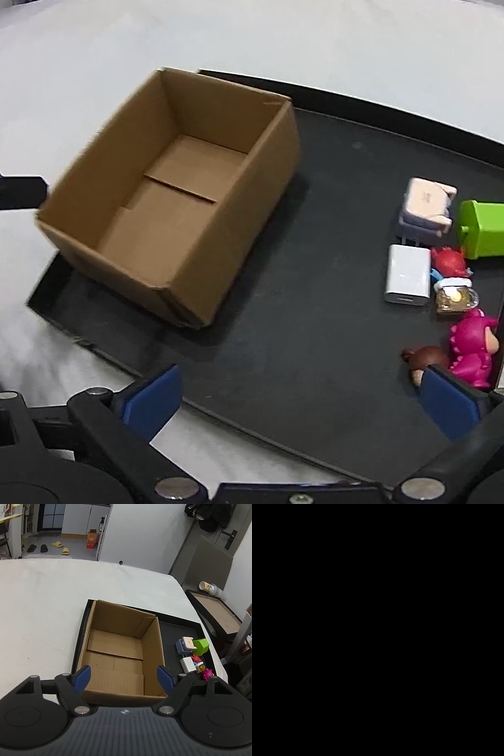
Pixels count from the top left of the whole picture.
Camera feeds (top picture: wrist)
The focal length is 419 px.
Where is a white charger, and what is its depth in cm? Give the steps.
Pixel: (407, 275)
Edge pixels: (406, 304), (412, 246)
Size in pixels = sqrt((412 - 406)**2 + (304 - 246)**2) = 58 px
True size ~ 5.1 cm
Depth = focal length * true size / size in pixels = 419 * 5.1 / 58 = 36.8 cm
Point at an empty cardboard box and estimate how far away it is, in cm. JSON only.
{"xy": [178, 194], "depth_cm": 41.2}
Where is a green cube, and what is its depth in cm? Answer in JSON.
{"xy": [493, 228], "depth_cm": 32.8}
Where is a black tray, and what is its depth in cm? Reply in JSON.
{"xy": [332, 322], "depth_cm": 35.4}
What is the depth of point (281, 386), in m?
0.333
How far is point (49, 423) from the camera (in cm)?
7.4
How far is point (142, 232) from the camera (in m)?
0.395
